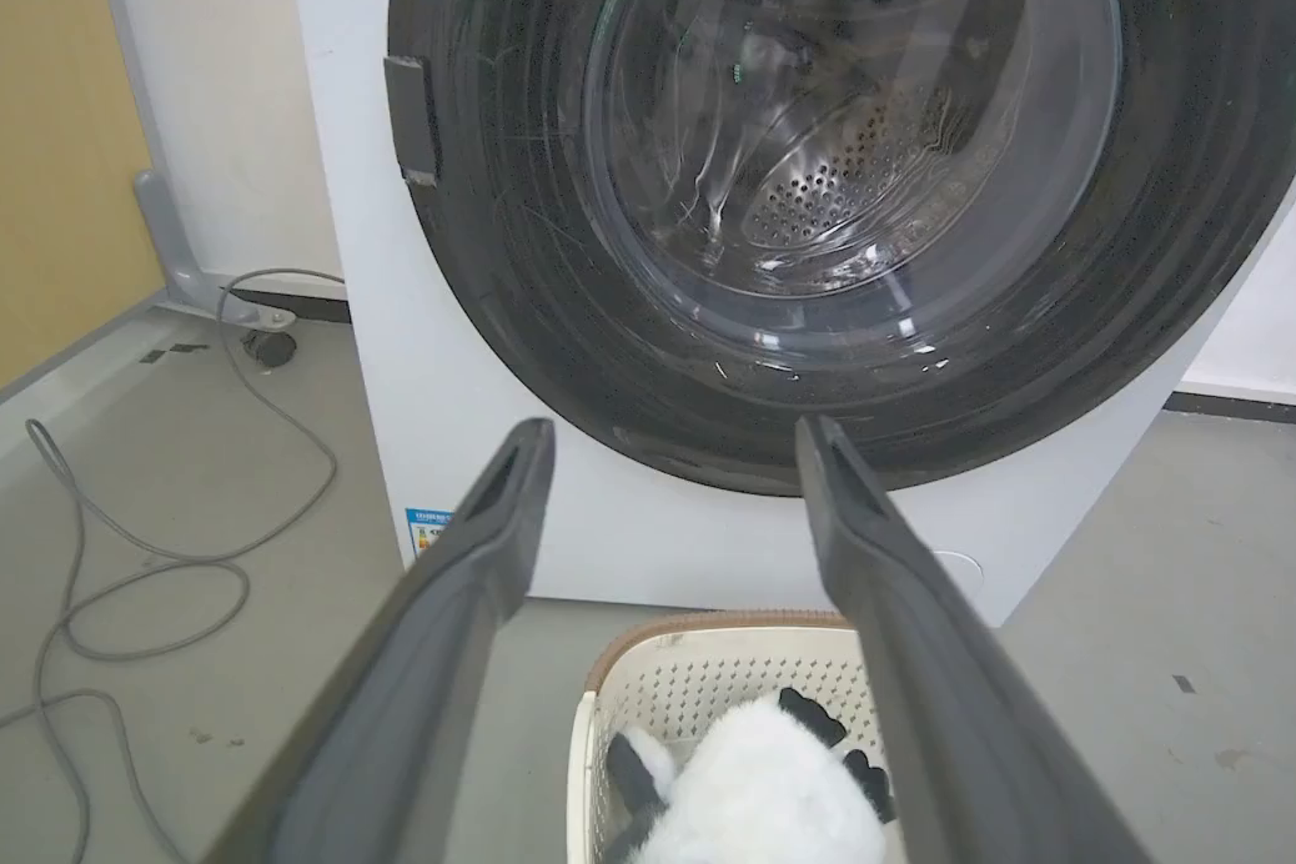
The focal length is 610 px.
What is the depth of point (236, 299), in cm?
93.1
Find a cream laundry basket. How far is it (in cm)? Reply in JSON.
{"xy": [697, 662], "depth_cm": 47.4}
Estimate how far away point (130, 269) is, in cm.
82.6
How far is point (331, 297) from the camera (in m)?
0.994
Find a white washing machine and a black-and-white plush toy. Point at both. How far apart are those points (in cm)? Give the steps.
White washing machine: pixel (741, 194), depth ≈ 42.1 cm
Black-and-white plush toy: pixel (774, 799), depth ≈ 38.7 cm
Offset in the image plane ≈ 39.9 cm
Depth offset = 42.1 − 38.7 = 3.4 cm
Distance = √(offset in the image plane² + depth offset²) = √(39.9² + 3.4²) = 40.0 cm
